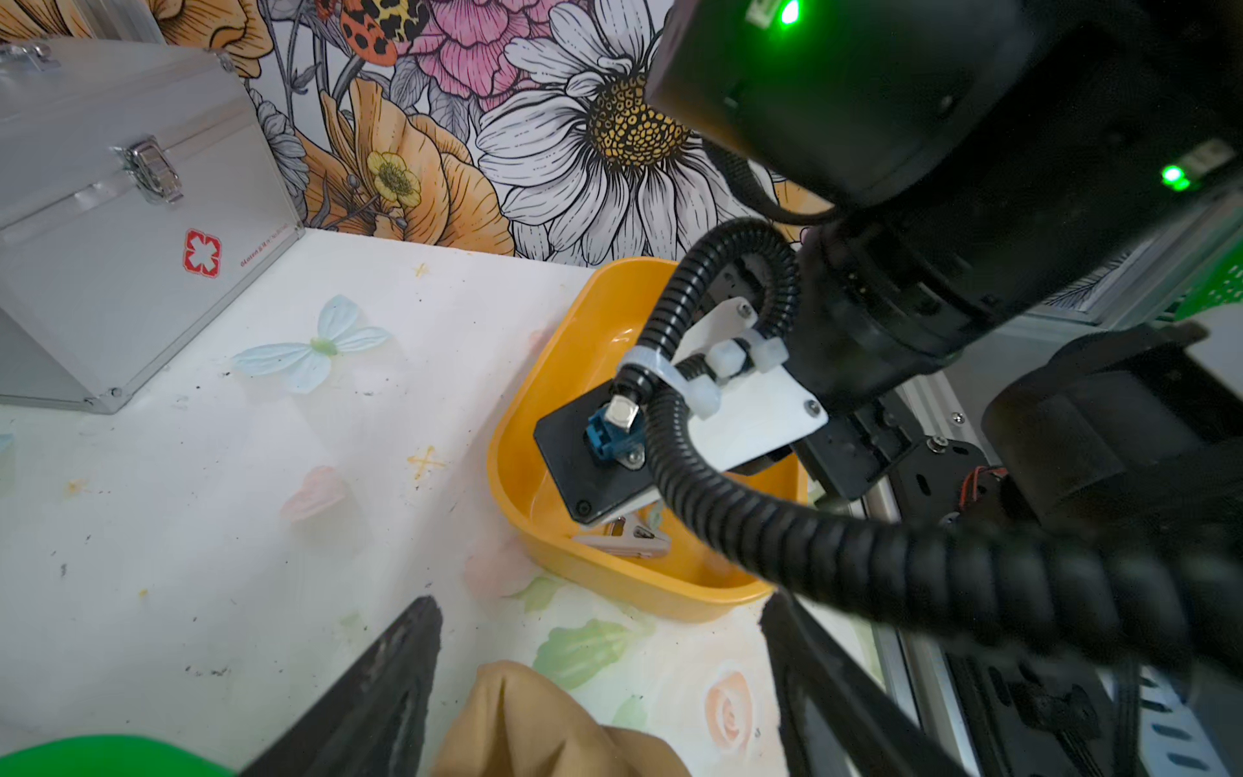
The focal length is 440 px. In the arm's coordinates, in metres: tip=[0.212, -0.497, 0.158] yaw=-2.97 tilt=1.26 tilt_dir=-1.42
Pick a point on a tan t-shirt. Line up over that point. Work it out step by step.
Tan t-shirt: at (538, 727)
Going straight down, the gripper lands at: (589, 740)
Error right in the image ≈ -0.015 m
Error up in the image ≈ -0.013 m, after correcting for the viewing angle (in raw pixels, the point is above the landing spot)
Image right, in the arm's axes = (cos(yaw), sin(yaw)) = (cos(-2.97), sin(-2.97)) = (-0.985, -0.171)
Image up, in the arm's axes = (-sin(yaw), cos(yaw)) = (0.171, -0.985)
Move = error right × image right + error up × image up = -0.015 × (-0.985, -0.171) + (-0.013) × (0.171, -0.985) = (0.013, 0.015) m
New position = tip + move = (0.212, -0.497) + (0.013, 0.015) = (0.225, -0.482) m
Distance to move = √(0.013² + 0.015²) = 0.01985 m
Already lined up (within 0.02 m)? 0.01985 < 0.02, so yes
